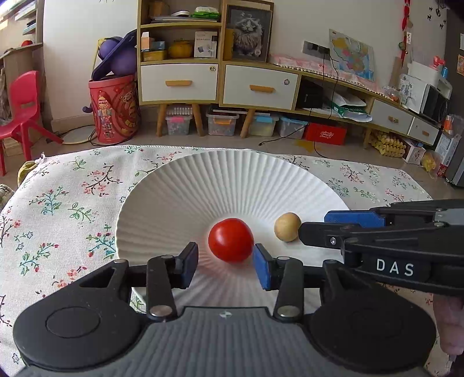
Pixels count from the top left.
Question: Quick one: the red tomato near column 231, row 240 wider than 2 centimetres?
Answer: Yes

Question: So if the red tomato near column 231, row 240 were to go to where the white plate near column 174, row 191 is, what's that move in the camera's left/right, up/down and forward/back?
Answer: Left by 5.5 centimetres / up by 3.9 centimetres / forward by 4.4 centimetres

